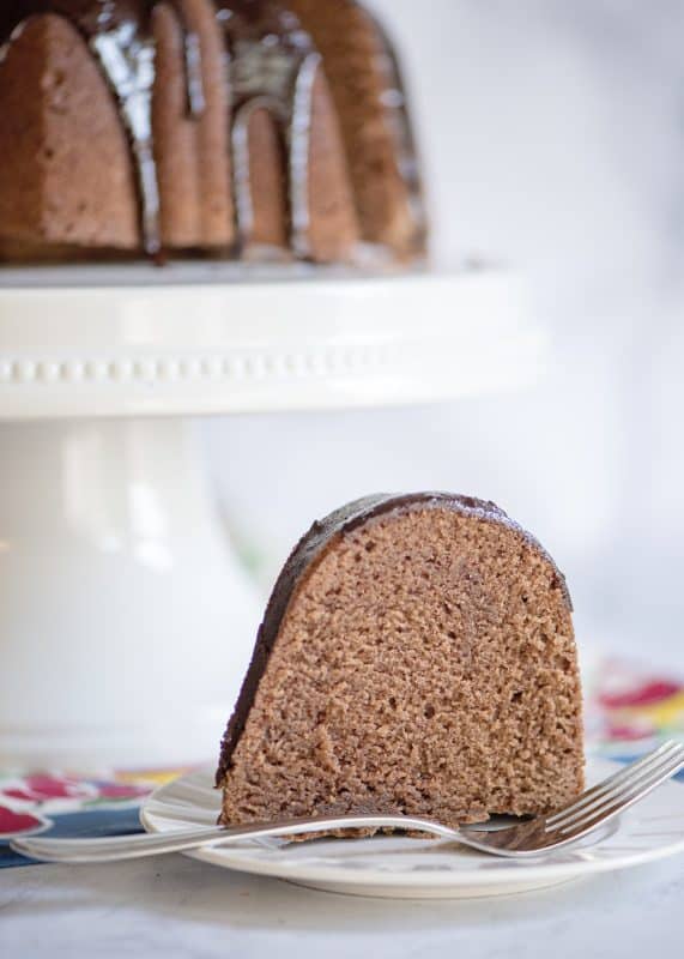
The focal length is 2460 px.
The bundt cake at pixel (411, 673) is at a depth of 64.1cm.
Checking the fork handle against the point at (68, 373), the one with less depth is the fork handle.
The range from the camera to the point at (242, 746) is 62.4cm.
